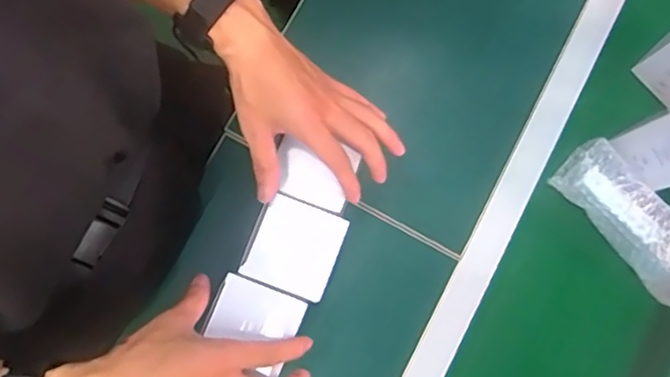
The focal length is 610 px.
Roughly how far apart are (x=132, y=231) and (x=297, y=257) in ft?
0.431

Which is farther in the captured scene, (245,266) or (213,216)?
(213,216)

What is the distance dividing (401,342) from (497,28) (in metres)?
0.400

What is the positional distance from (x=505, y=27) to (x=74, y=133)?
564 mm

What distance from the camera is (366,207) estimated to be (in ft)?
2.233

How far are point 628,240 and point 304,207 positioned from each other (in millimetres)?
373

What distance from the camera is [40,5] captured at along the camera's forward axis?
298 millimetres

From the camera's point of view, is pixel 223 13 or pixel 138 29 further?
pixel 223 13

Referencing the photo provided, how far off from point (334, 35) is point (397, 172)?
0.195 metres

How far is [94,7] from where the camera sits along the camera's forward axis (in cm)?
33.2

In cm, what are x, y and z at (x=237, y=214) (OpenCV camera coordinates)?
(-11.0, 2.9, 69.5)

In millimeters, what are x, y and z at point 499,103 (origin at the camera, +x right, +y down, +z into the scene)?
(198, -102, 727)

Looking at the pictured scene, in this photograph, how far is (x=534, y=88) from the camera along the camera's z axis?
0.724 metres

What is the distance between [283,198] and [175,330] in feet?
0.439

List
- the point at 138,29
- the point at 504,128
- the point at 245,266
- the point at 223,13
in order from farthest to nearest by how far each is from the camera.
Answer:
the point at 504,128 → the point at 245,266 → the point at 223,13 → the point at 138,29

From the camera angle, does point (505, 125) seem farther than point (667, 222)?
Yes

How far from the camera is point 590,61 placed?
28.69 inches

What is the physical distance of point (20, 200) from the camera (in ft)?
1.122

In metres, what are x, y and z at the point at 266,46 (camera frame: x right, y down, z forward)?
(-0.051, -0.106, 0.457)

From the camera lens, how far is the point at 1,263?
345 millimetres

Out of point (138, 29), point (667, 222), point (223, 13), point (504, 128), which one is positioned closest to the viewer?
point (138, 29)

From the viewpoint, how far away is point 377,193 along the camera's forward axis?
0.690 m

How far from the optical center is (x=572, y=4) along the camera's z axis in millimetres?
750
